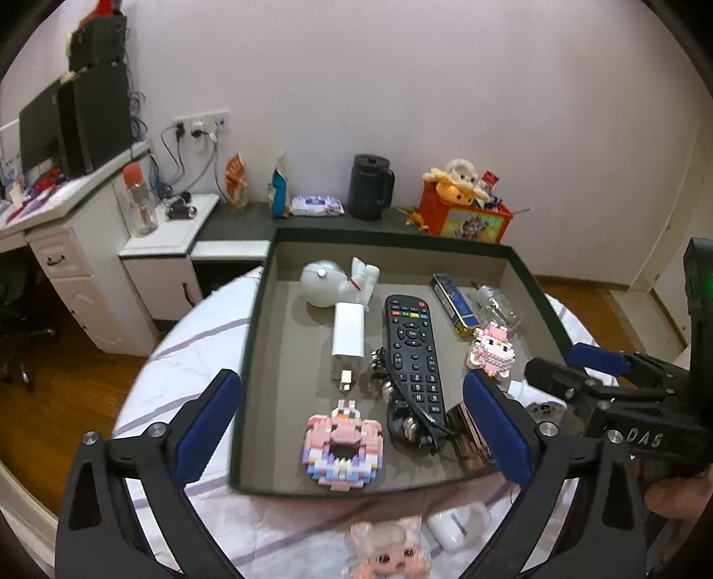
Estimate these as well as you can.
(1) what is distance of the pink-white block kitten to the camera
[inches] Reply in plain English.
Solution: In this image, the depth of the pink-white block kitten is roughly 8.5 in.
(2) what is distance of the dark-rimmed tray to the camera
[inches] Reply in plain English.
Solution: In this image, the depth of the dark-rimmed tray is roughly 7.7 in.
(3) what is distance of the black remote to the camera
[inches] Reply in plain English.
Solution: In this image, the depth of the black remote is roughly 8.8 in.
(4) what is distance of the blue box at (454, 303) to the camera
[inches] Reply in plain English.
Solution: In this image, the depth of the blue box at (454, 303) is roughly 10.6 in.
(5) what is distance of the white charger to the camera
[inches] Reply in plain English.
Solution: In this image, the depth of the white charger is roughly 7.9 in.
(6) what is distance of the orange toy box at (463, 214) to the camera
[inches] Reply in plain English.
Solution: In this image, the depth of the orange toy box at (463, 214) is roughly 35.4 in.
(7) depth of the black jug
[inches] Reply in plain English.
Solution: In camera coordinates, the black jug has a depth of 35.7 in.
(8) Width of the black jug please. [inches] Reply in plain English.
Solution: To fit around the black jug, the fingers should spread 6.2 in.
